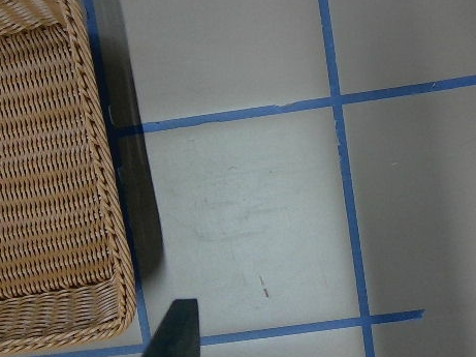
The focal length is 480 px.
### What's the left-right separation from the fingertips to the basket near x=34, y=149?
Left by 29.3 cm

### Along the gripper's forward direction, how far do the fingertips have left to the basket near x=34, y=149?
About 33.8 cm

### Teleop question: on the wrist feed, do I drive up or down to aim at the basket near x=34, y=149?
Up

